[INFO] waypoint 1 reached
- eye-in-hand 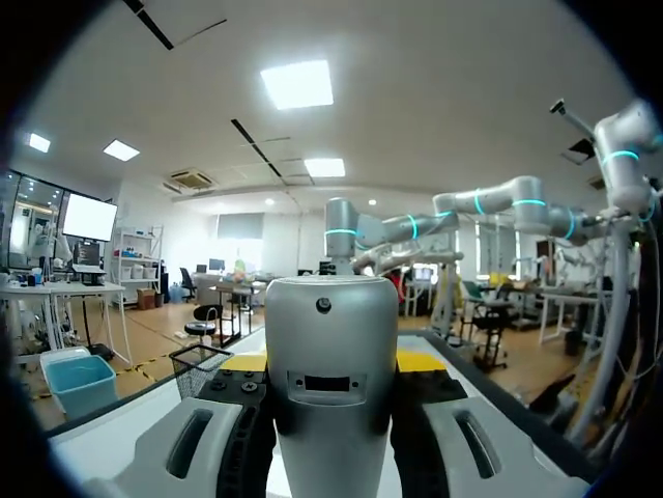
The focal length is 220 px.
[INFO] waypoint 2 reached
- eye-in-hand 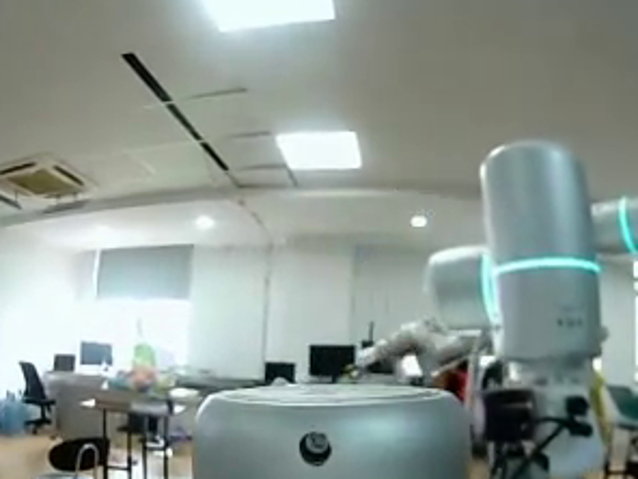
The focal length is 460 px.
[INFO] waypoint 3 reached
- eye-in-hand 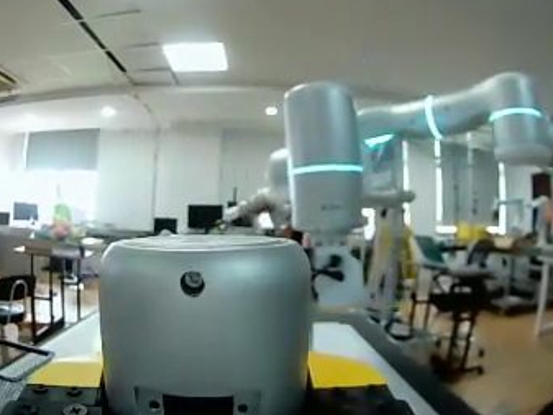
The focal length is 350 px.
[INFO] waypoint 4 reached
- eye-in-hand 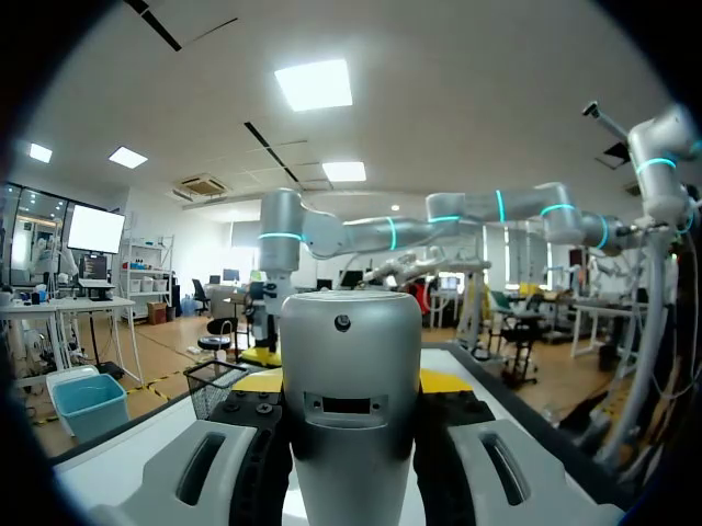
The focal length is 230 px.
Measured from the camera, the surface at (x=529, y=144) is 6 ft away.
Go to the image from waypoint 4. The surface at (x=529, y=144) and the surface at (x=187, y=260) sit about 22 ft from each other.
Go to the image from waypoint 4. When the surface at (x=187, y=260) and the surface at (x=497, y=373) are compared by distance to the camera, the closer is the surface at (x=497, y=373).
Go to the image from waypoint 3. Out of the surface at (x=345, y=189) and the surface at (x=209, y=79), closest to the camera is the surface at (x=345, y=189).
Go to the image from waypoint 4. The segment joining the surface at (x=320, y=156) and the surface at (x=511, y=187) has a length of 10 ft.
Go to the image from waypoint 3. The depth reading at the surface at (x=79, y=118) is 15 ft.
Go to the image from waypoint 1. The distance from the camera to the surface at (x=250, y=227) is 16 ft.
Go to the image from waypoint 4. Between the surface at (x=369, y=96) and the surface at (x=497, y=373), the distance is 9 ft.
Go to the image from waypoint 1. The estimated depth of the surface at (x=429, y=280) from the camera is 16 ft.
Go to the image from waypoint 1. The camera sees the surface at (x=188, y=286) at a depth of 14 ft.
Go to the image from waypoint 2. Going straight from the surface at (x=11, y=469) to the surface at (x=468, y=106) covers 14 ft.
